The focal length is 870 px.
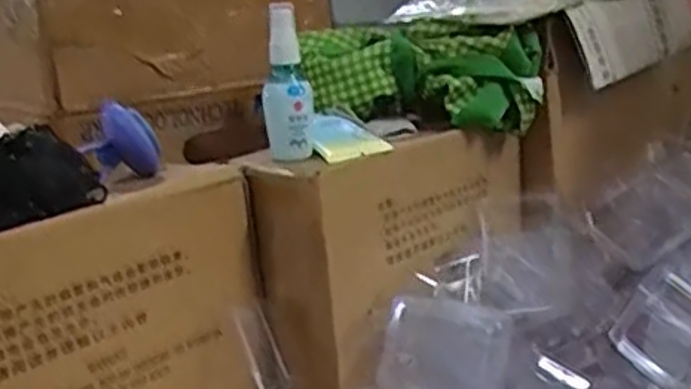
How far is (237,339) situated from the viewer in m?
0.658

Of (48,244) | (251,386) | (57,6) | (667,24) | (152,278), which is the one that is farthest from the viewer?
(667,24)

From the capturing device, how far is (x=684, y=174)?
783 mm

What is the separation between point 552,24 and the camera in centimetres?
79.9

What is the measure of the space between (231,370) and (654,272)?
1.120 ft

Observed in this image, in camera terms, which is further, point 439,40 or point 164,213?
point 439,40

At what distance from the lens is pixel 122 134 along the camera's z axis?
66.8cm

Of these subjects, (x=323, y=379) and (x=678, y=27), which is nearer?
(x=323, y=379)

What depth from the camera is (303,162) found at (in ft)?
2.306

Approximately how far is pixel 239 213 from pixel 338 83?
185 mm

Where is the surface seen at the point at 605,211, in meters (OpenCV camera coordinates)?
(0.220, 0.014, 0.736)

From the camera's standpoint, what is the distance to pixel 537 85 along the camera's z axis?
77.2 cm

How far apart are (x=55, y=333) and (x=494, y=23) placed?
45.2cm

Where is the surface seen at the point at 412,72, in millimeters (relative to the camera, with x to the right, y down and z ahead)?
(61, -111, 786)

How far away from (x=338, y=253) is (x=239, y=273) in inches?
3.02

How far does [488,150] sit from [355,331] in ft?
0.743

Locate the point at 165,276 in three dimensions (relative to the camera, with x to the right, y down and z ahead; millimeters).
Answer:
(-128, 59, 616)

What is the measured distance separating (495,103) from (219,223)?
10.79 inches

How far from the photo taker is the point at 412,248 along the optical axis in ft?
2.362

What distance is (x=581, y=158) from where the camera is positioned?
0.851 m

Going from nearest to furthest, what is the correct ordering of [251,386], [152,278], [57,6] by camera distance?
[152,278]
[251,386]
[57,6]

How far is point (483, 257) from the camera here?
73.9 cm

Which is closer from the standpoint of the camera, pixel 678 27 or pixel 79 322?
pixel 79 322
